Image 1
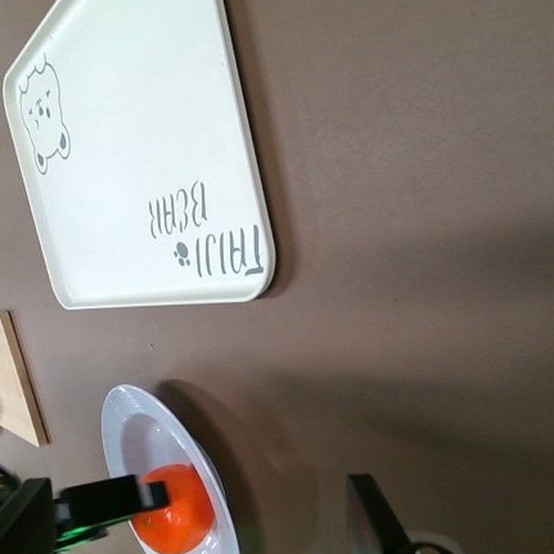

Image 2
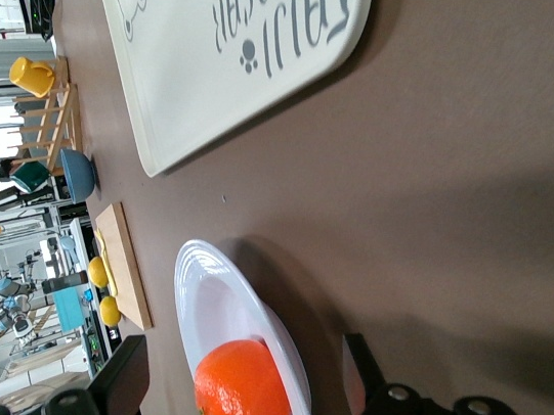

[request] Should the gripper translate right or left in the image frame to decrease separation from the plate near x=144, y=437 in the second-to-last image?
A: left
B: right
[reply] A: left
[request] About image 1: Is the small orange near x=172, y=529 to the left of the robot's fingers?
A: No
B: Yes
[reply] B: Yes
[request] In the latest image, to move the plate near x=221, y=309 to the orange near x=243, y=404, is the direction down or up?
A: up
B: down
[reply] B: down
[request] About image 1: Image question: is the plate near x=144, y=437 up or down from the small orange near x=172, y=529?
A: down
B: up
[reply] B: up
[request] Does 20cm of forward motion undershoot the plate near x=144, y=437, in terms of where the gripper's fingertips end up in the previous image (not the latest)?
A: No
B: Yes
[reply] B: Yes
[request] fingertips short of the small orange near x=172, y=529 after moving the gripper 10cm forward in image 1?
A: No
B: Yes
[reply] B: Yes
